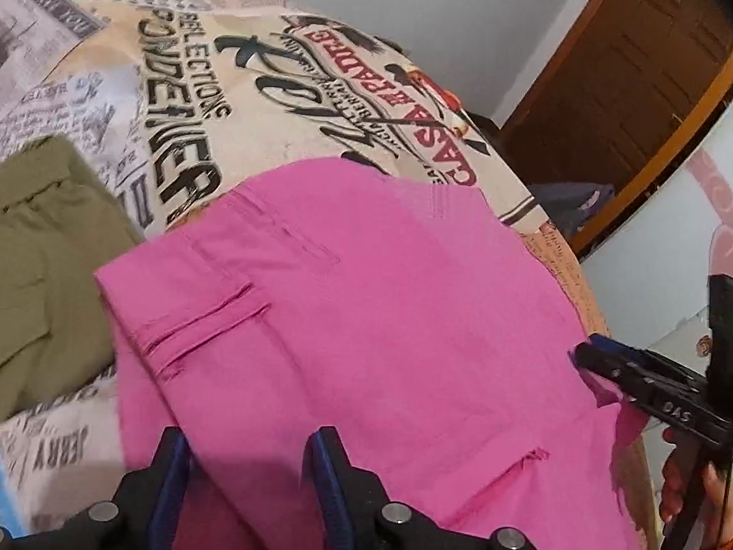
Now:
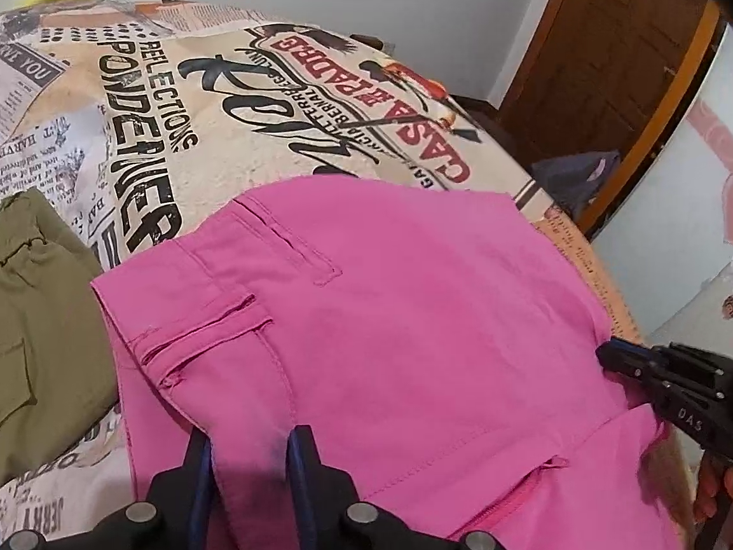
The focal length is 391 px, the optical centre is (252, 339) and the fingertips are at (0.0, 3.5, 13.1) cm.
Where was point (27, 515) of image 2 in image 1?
[41, 446]
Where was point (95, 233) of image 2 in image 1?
[123, 184]
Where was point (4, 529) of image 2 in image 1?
[12, 462]
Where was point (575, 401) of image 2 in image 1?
[553, 397]
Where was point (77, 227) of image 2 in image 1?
[103, 176]
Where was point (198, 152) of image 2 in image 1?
[233, 122]
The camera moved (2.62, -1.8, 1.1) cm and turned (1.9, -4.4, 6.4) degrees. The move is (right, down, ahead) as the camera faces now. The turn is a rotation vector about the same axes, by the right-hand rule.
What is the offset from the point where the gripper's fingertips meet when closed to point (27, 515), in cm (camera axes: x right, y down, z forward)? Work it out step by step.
In image 1: (41, 446)
Lens distortion: too large to triangulate
Depth by eye ≈ 13.8 cm
Right of the camera ≈ -9.9 cm
Down from the camera ≈ 7.7 cm
Offset = (right, down, depth) - fingertips = (-9.9, 7.7, 13.8) - (0.0, 3.5, 13.1) = (-9.9, 4.2, 0.7) cm
Is that point where the fingertips would close? no
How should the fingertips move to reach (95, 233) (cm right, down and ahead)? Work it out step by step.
In image 1: (123, 184)
Lens distortion: noticeable, but triangulation still works here
Corrected for the turn = (123, 184) rotated by (-1.9, 4.4, -6.4) degrees = (142, 215)
Disparity in x = 142 - 95 = 47 px
Pixels from centre = 142 - 252 = -110 px
Depth = (focal length × move right - pixels from centre × move ahead) / disparity = (391 × 2.62 - (-110) × 1.1) / 47 = (1024.42 - (-121)) / 47 = 1145.42 / 47 = 24.4 cm
Right of the camera ≈ -10.7 cm
Down from the camera ≈ -7.2 cm
Offset = (right, down, depth) - fingertips = (-10.7, -7.2, 24.4) - (0.0, 3.5, 13.1) = (-10.7, -10.7, 11.3) cm
Is that point where the fingertips would close? no
